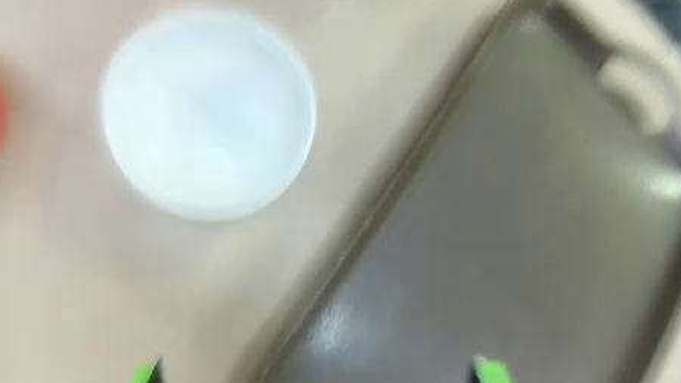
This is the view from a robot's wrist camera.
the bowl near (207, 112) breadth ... 13.4 cm
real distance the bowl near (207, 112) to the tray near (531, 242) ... 24.4 cm
